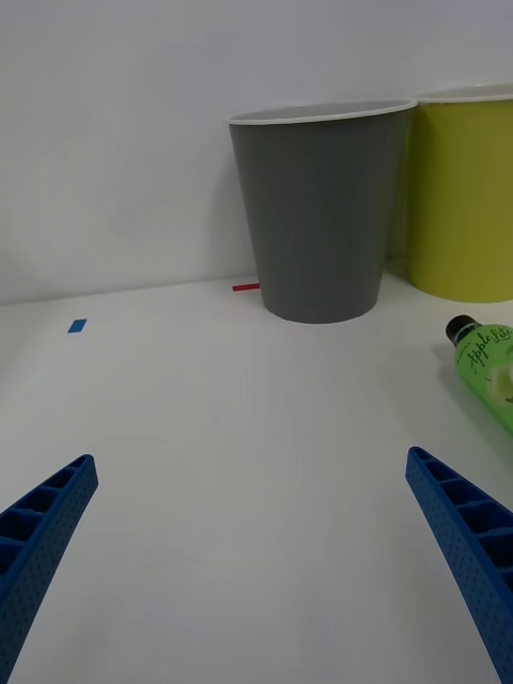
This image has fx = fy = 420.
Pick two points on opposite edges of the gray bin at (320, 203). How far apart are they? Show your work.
True span ≈ 28.2 cm
Edges: (321, 106), (341, 320)
Span in the image = sqrt((341 - 321)^2 + (320 - 106)^2) = 215 px
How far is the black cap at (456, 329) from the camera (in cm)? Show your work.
True span ≈ 2.9 cm
Edges: (447, 337), (471, 317)
Span in the image = sqrt((471 - 447)^2 + (337 - 317)^2) = 31 px
Distance from the camera = focal length * true span / span in the image = 420 * 2.9 / 31 = 39.3 cm
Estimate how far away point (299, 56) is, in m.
0.518
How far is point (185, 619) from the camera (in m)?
0.240
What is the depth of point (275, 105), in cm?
54.4
